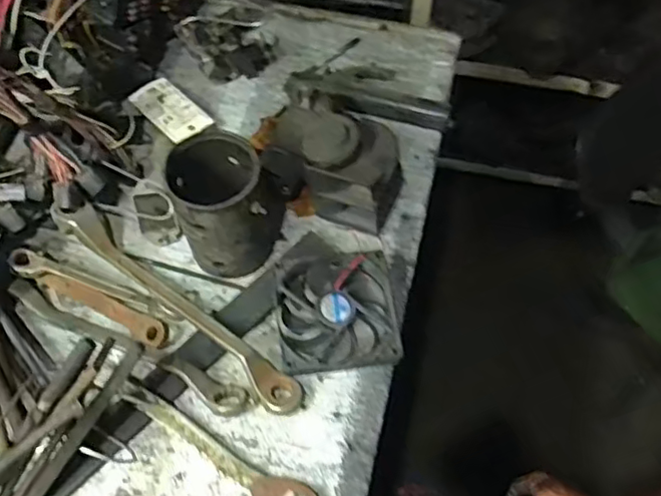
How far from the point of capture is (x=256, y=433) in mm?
587

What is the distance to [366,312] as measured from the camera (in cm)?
62.0

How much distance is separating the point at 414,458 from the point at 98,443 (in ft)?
2.946

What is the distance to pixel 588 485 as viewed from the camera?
1.619 m

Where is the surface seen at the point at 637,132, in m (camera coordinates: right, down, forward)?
(0.751, -0.278, 1.544)

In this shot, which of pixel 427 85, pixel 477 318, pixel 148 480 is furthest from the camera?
pixel 477 318

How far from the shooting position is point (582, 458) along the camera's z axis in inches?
64.23

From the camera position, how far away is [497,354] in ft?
5.812

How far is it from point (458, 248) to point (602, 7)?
69.9cm

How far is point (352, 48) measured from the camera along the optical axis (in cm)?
86.4

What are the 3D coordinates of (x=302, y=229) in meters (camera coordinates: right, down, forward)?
(-0.031, -0.019, 0.697)

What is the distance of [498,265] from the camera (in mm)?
1763

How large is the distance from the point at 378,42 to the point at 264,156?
0.284 meters

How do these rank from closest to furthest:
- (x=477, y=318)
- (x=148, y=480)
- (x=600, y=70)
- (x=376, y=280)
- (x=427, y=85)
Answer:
1. (x=148, y=480)
2. (x=376, y=280)
3. (x=427, y=85)
4. (x=600, y=70)
5. (x=477, y=318)

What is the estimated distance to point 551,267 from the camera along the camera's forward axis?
1.661m

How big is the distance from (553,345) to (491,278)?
10.05 inches

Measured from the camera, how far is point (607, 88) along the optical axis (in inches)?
55.99

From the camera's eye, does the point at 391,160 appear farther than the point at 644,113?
No

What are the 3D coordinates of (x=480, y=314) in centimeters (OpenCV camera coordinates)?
(44.1, 19.6, 179.8)

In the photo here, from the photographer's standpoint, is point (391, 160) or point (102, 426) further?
point (391, 160)

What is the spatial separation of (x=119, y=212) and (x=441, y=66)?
0.450 meters

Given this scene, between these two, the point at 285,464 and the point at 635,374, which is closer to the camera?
the point at 285,464

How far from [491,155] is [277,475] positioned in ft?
5.473
